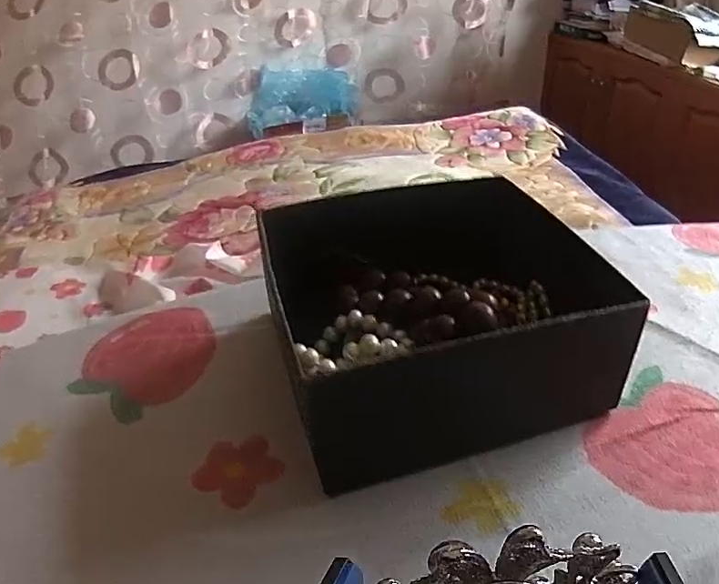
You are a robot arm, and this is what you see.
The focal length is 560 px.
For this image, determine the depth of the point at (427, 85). The depth is 2017 millimeters.
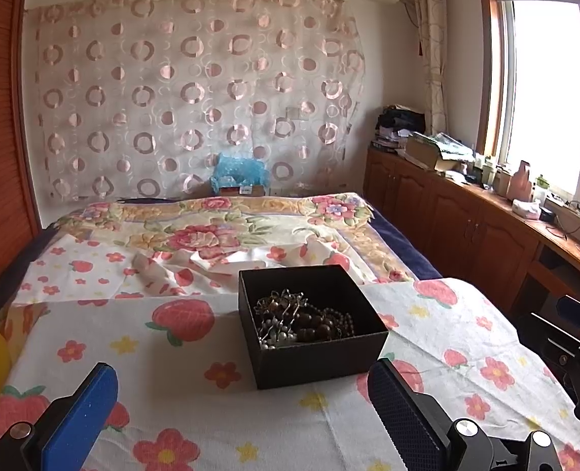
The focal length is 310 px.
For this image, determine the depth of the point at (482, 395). The depth is 270 millimeters.
